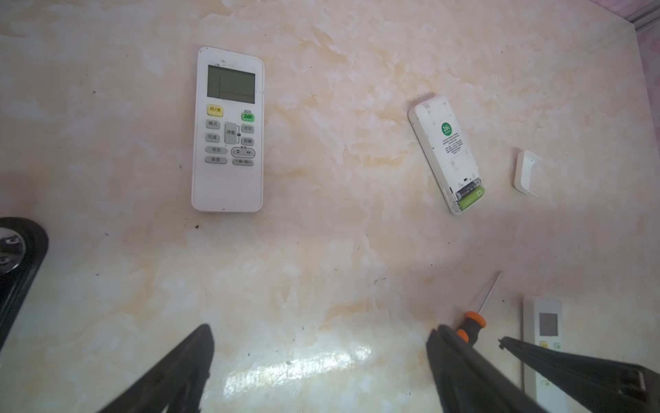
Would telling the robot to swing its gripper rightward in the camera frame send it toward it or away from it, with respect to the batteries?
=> toward it
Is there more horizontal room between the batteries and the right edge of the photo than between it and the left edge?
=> no
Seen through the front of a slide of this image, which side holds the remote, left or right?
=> right
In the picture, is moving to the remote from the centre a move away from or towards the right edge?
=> towards
